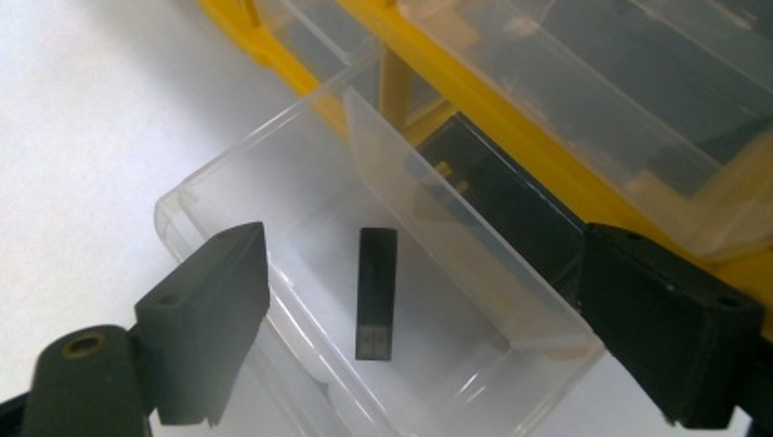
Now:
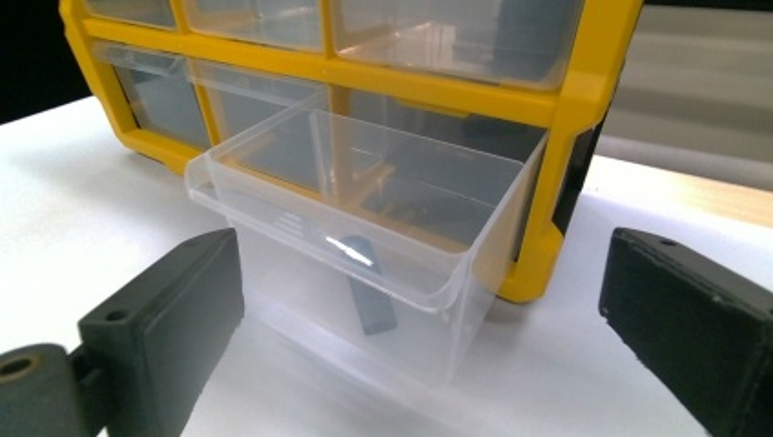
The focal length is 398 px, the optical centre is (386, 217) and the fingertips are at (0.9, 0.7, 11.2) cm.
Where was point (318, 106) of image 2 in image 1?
[362, 76]
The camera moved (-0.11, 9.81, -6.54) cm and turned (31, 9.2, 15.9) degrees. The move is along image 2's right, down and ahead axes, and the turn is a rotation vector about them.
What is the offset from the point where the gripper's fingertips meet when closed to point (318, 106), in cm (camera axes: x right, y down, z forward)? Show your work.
In image 1: (362, 76)
Lens distortion: small
With the camera's turn undone = (362, 76) rotated by (-31, -9.2, -15.9) degrees = (290, 316)
Shift in y = 316 - 106 = 210 px
Pixels from centre = 316 - 217 = 99 px
Depth = (focal length * move down - pixels from centre * move ahead) / shift = (398 * 9.81 - 99 * (-6.54)) / 210 = (3904.38 - (-647.46)) / 210 = 4551.84 / 210 = 21.7 cm
Right of the camera = (x - centre x) * depth / focal length = (318 - 386) * 21.7 / 398 = -3.7 cm
Down from the camera = (y - centre y) * depth / focal length = (106 - 217) * 21.7 / 398 = -6.1 cm
From the fingertips = (right, down, depth) - fingertips = (-3.7, -6.1, 21.7) - (0.9, 0.7, 11.2) = (-4.6, -6.8, 10.5) cm
Between the fingers? no
